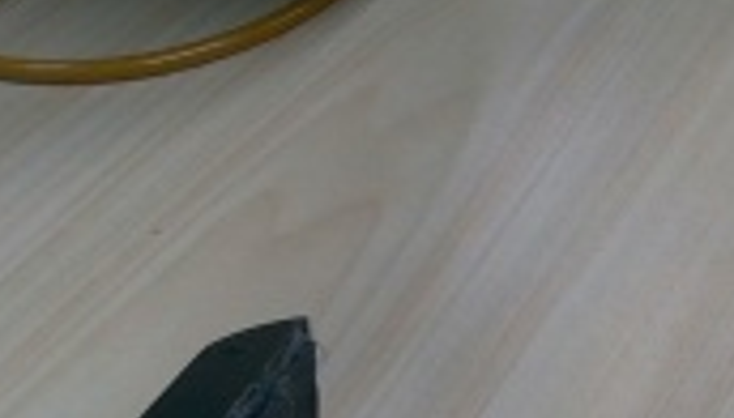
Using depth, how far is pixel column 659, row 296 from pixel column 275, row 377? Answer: ~4.9 in.
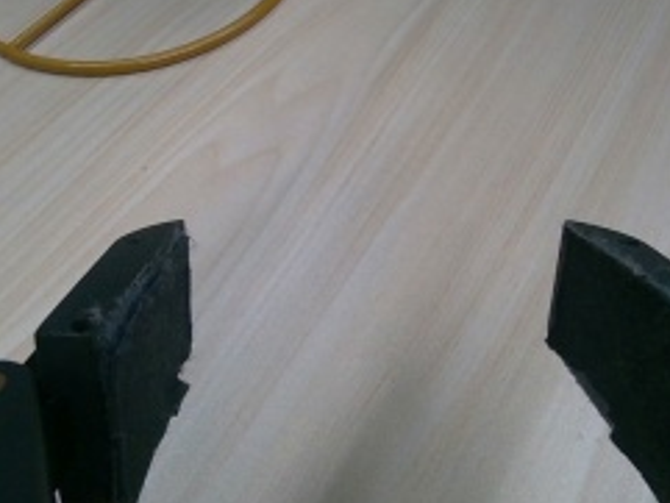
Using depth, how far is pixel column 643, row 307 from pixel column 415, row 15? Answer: ~8.1 in.
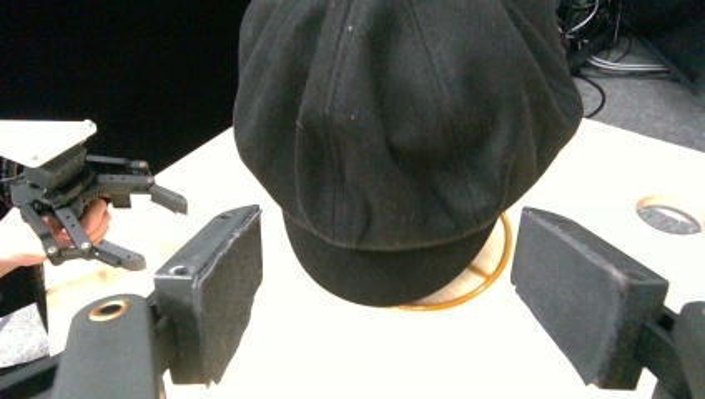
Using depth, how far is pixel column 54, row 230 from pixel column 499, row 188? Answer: ~14.7 in.
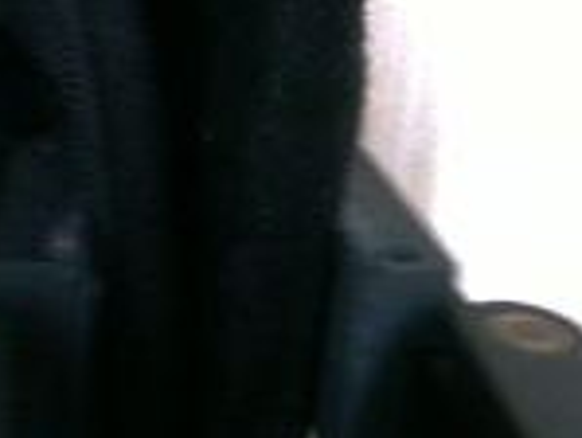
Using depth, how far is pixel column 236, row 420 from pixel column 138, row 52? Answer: ~1.3 in.
